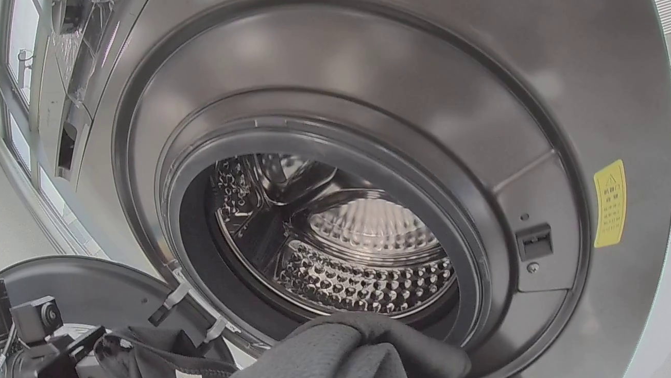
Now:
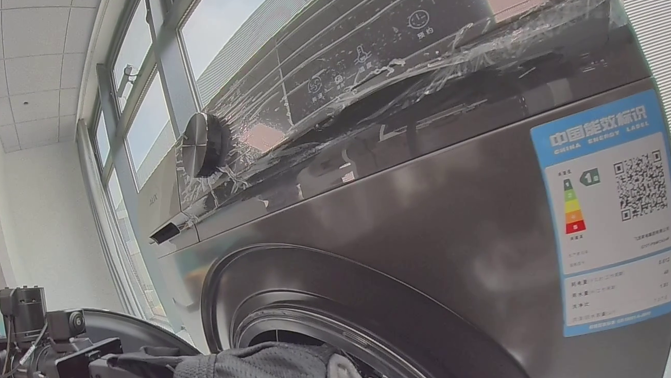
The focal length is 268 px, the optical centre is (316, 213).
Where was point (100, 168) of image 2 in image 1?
[26, 172]
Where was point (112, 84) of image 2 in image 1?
[11, 79]
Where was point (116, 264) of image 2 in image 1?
hidden
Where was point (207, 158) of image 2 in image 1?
[70, 4]
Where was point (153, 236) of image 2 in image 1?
[61, 164]
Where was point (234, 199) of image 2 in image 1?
[107, 33]
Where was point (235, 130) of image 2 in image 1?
out of view
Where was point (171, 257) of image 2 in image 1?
[83, 175]
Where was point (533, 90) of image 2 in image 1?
out of view
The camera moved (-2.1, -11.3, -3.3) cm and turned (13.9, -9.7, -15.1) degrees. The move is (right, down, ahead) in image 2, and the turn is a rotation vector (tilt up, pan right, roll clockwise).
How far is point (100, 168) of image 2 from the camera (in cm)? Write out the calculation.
In image 1: (26, 172)
Lens distortion: too large to triangulate
Estimated depth: about 306.7 cm
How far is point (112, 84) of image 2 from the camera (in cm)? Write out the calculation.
In image 1: (11, 79)
Lens distortion: too large to triangulate
Estimated depth: about 224.6 cm
